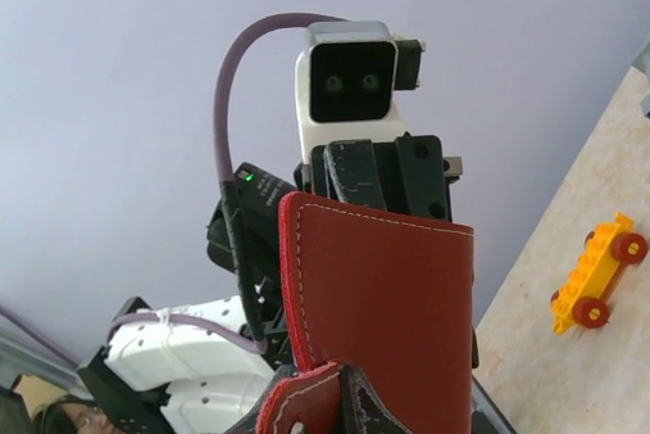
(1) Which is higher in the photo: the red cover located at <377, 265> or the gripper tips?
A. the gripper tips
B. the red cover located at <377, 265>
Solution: B.
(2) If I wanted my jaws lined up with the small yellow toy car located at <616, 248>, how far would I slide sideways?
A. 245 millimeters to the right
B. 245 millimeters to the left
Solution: A.
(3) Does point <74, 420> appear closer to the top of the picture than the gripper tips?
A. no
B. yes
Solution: A.
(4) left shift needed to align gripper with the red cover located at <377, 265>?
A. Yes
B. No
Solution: B.
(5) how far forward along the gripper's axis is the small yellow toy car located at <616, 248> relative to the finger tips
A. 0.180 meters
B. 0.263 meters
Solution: B.
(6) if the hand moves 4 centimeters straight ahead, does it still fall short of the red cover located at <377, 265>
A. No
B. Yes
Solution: A.
